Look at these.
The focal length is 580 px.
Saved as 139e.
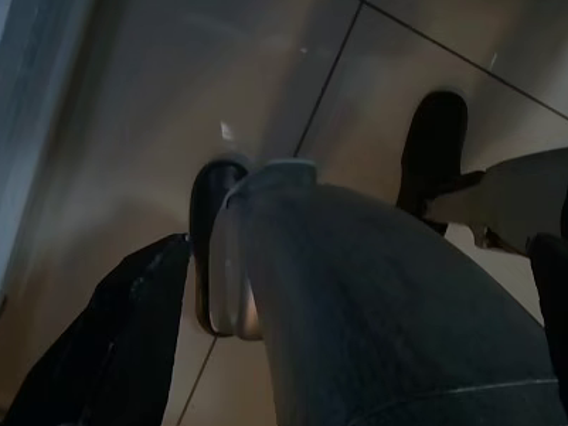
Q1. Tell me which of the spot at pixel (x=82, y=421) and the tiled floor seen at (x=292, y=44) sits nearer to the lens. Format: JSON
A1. {"answer": "spot at pixel (x=82, y=421)"}

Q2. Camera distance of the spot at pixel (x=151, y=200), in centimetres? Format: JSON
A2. {"answer_cm": 61.6}

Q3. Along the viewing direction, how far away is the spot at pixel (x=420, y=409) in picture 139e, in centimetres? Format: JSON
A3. {"answer_cm": 11.6}

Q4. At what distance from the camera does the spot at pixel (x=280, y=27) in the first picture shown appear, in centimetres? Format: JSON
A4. {"answer_cm": 59.5}

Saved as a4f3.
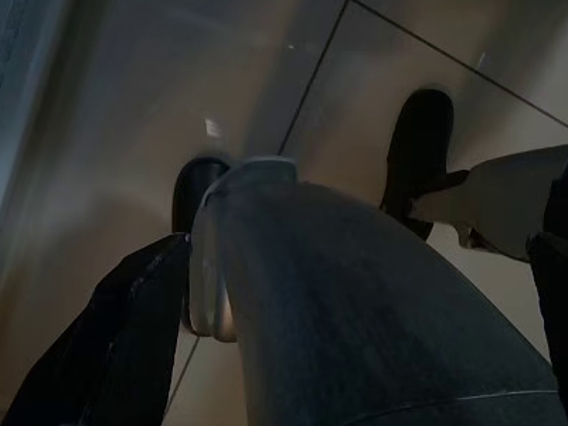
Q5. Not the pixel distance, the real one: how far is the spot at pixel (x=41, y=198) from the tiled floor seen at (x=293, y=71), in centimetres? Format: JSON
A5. {"answer_cm": 28.3}

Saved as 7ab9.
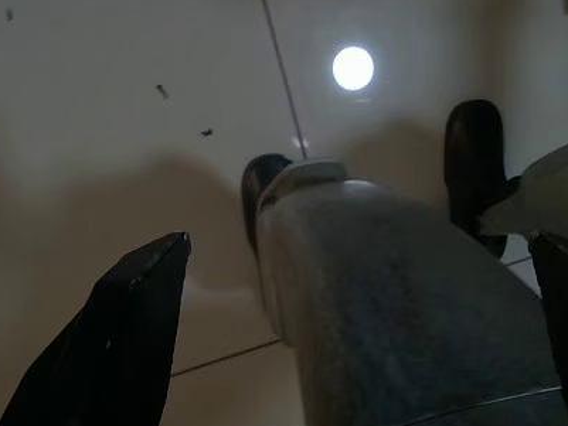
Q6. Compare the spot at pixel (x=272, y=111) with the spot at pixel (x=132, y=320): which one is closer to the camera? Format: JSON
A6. {"answer": "spot at pixel (x=132, y=320)"}

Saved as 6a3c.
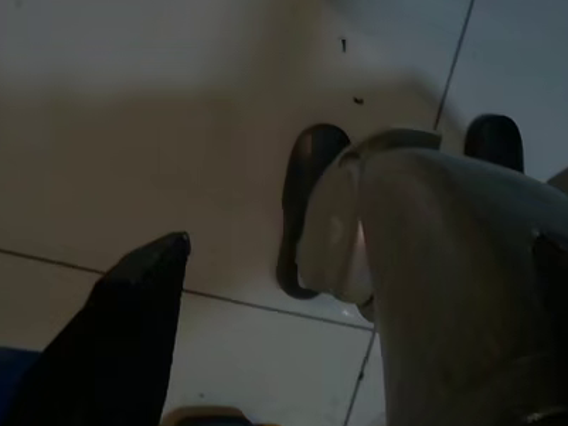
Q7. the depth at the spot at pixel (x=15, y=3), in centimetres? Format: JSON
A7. {"answer_cm": 56.1}

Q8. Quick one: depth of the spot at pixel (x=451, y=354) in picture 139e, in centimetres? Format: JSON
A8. {"answer_cm": 12.7}

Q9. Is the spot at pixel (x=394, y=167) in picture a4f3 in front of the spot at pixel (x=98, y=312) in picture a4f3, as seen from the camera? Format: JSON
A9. {"answer": false}

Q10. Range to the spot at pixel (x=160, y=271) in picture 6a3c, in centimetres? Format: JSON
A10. {"answer_cm": 9.8}

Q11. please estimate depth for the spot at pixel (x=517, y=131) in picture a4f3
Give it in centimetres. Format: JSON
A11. {"answer_cm": 68.6}

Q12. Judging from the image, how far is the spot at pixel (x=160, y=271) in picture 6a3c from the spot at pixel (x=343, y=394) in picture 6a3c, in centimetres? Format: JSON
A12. {"answer_cm": 61.2}

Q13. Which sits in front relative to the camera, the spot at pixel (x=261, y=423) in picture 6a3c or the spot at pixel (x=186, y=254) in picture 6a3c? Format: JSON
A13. {"answer": "spot at pixel (x=186, y=254) in picture 6a3c"}

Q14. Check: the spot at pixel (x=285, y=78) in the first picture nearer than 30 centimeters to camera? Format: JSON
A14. {"answer": false}

